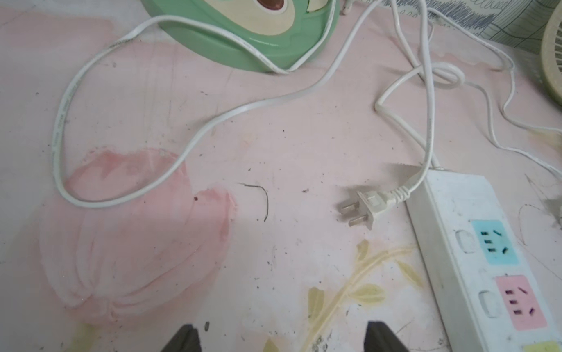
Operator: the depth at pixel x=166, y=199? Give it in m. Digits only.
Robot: 0.191
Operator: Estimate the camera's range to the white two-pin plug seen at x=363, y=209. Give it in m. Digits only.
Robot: 0.213
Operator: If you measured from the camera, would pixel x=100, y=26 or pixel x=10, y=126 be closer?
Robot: pixel x=10, y=126
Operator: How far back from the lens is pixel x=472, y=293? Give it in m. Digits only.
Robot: 0.193
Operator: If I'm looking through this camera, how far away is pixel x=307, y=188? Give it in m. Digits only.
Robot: 0.227
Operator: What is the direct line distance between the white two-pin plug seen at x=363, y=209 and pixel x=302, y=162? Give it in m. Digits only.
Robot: 0.063
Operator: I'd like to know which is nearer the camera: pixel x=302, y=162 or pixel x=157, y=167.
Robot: pixel x=157, y=167
